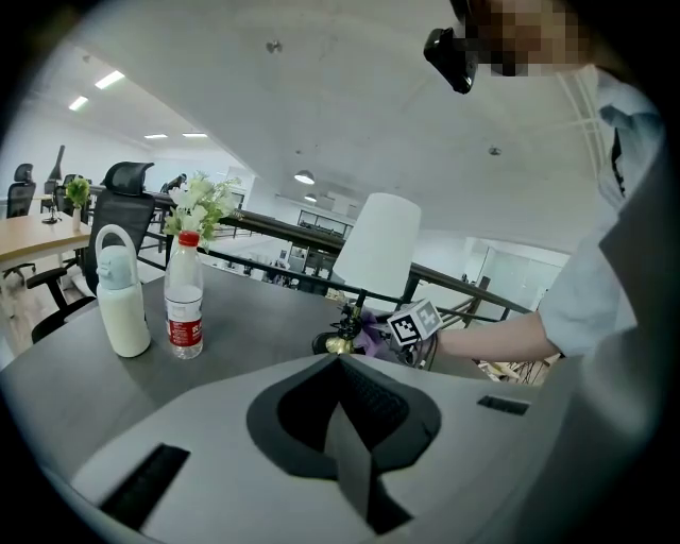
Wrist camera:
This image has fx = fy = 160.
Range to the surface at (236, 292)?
roughly 0.485 m

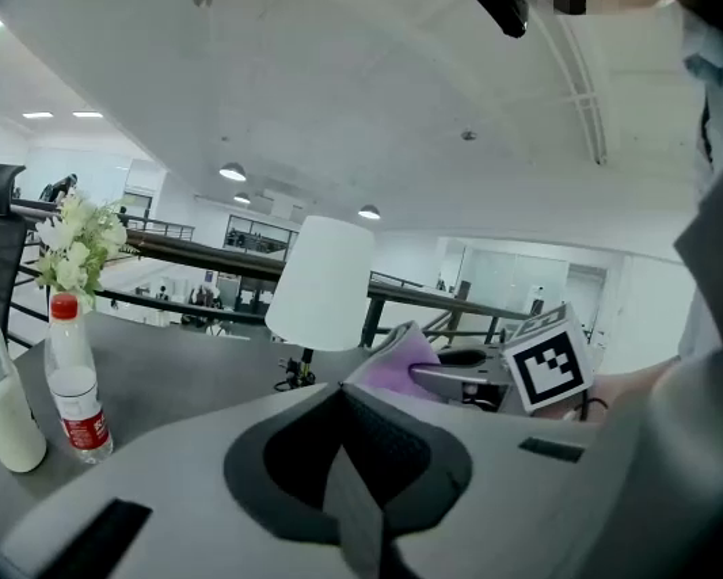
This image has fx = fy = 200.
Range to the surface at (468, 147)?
roughly 2.771 m

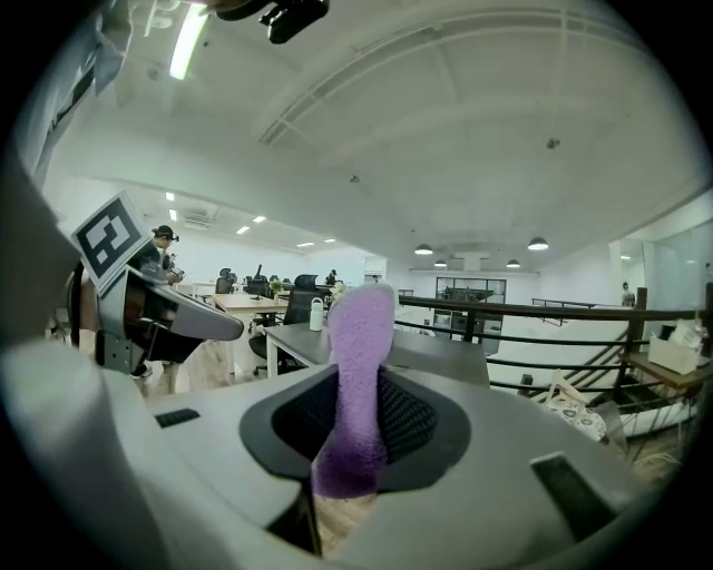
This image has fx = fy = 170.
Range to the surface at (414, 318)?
roughly 7.873 m

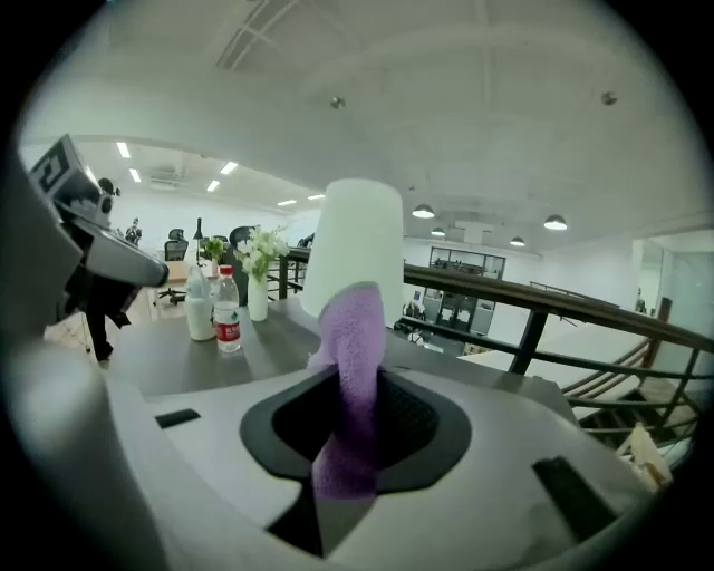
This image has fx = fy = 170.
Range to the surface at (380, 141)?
roughly 2.728 m

